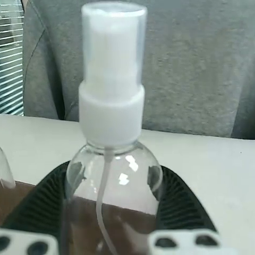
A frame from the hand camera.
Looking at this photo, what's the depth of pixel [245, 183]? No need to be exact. Approximately 23 centimetres.
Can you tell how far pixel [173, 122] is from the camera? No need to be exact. Approximately 32 centimetres.
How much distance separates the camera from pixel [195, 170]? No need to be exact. Approximately 25 centimetres.
